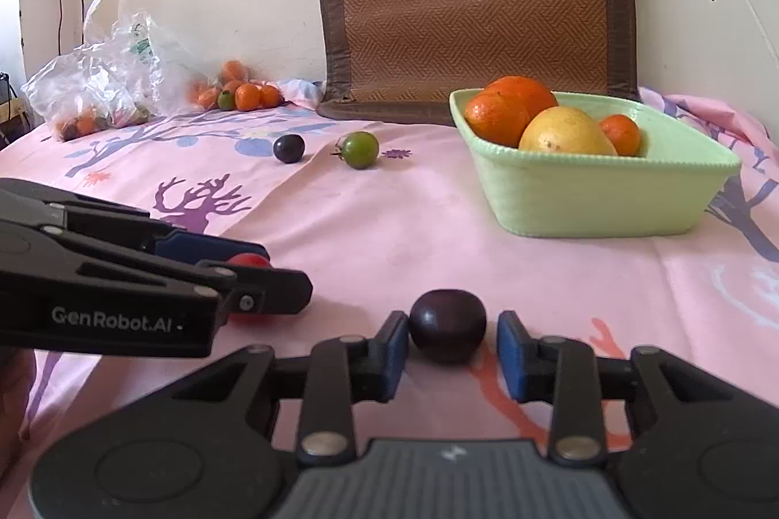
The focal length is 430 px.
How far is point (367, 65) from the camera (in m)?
0.53
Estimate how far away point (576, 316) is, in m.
0.18
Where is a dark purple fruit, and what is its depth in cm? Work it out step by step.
Location: (448, 325)
Edges: (447, 289), (447, 365)
Apparent size = 365 − 289 = 76 px
True size ≈ 2.7 cm
Distance from the camera = focal length × true size ÷ apparent size = 430 × 2.7 ÷ 76 = 15.3 cm
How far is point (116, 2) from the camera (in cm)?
42.5
